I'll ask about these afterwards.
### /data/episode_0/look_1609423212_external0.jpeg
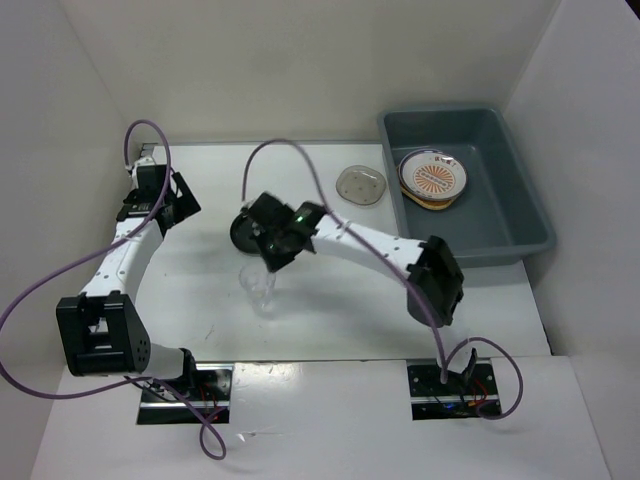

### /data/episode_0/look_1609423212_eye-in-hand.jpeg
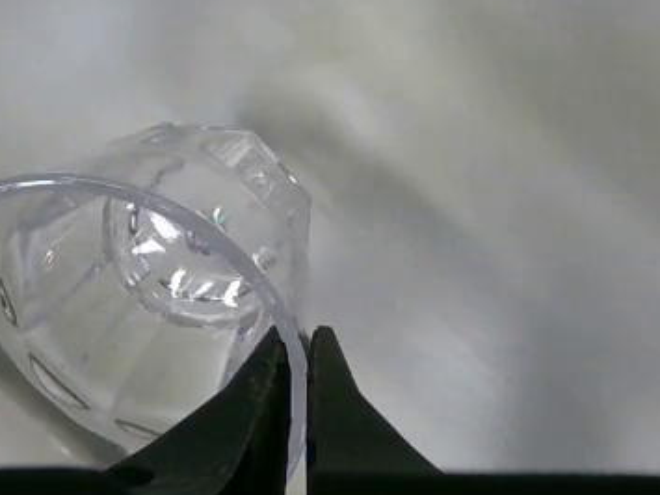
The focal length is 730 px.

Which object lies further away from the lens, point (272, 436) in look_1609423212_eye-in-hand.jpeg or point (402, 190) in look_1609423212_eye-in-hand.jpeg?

That's point (402, 190) in look_1609423212_eye-in-hand.jpeg.

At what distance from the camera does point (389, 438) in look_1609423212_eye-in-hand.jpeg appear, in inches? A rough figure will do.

About 3 inches from the camera.

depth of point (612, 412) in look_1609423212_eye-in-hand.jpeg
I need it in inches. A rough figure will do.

Roughly 11 inches.

